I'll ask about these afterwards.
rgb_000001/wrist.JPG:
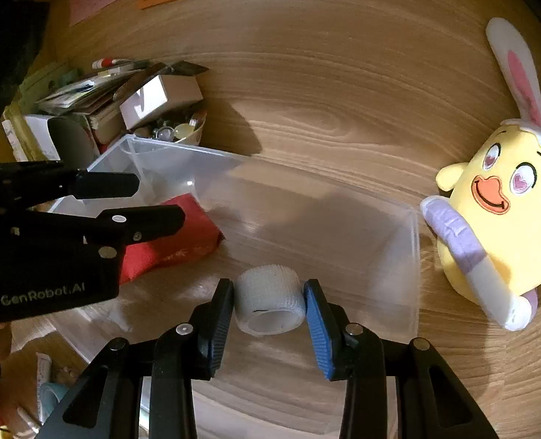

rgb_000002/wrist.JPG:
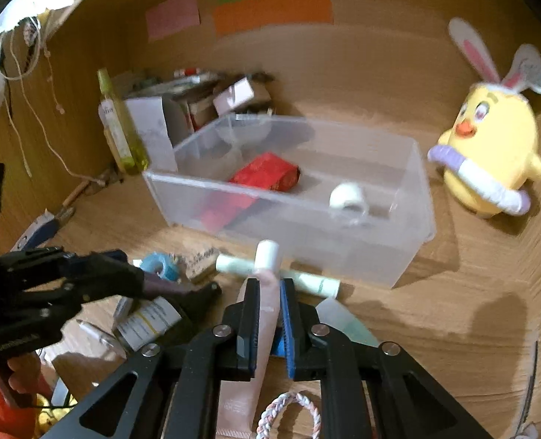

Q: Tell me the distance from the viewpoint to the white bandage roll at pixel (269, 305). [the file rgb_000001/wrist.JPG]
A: 10.2 cm
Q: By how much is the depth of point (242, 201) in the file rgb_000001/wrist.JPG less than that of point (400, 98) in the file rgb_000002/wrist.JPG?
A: 9.4 cm
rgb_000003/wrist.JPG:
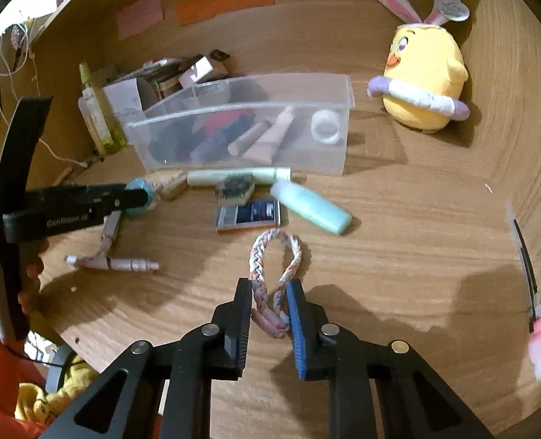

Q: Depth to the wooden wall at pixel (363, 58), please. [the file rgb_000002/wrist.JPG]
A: 26.7 cm
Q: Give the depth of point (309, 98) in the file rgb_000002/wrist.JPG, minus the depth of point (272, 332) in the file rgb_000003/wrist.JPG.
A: 24.6 cm
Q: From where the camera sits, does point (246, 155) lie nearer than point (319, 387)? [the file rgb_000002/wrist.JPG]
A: No
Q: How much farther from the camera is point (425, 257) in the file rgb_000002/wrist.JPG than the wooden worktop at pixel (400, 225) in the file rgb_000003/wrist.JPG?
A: 2.8 cm
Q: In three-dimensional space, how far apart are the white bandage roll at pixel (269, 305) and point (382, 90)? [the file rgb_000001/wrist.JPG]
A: 22.3 cm
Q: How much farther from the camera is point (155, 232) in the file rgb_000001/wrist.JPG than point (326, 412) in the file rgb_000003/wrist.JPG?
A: 3.1 cm
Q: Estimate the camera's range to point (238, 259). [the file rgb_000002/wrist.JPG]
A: 19.8 cm
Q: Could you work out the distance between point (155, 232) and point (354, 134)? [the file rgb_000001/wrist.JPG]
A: 22.4 cm
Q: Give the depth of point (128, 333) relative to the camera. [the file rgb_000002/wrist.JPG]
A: 12.8 cm
